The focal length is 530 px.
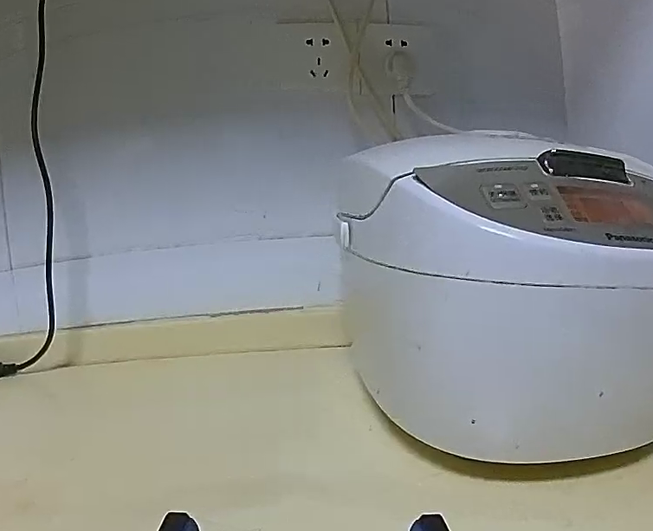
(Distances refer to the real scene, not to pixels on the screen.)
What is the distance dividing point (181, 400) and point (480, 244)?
1.040ft

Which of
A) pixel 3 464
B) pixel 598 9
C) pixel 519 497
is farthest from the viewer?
pixel 598 9

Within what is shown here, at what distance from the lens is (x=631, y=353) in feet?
0.874

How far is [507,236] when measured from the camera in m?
0.260

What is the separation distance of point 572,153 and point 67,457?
41.7 centimetres

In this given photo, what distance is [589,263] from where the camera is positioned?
0.832ft

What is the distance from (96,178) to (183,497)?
39.1cm

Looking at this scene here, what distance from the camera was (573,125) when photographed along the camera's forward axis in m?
0.593

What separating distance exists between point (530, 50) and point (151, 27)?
437 mm

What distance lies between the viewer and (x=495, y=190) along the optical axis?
0.935 ft

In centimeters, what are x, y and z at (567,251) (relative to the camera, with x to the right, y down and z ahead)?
(12.2, -1.2, 25.4)

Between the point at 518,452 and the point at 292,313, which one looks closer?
the point at 518,452

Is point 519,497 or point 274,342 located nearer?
point 519,497

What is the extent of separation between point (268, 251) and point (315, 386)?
0.582 ft

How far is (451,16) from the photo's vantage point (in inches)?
22.65

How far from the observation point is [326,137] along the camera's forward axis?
58.1 cm

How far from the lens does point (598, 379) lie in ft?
0.884

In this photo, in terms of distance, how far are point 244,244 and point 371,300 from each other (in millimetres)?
259

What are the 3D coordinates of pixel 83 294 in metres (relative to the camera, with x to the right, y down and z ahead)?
(-0.279, 0.023, 0.573)

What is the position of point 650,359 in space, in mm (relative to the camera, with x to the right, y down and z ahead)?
(192, 44, 270)

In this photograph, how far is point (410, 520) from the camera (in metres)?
0.276

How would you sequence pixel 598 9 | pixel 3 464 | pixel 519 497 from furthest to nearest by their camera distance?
1. pixel 598 9
2. pixel 3 464
3. pixel 519 497

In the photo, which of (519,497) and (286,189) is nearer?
(519,497)
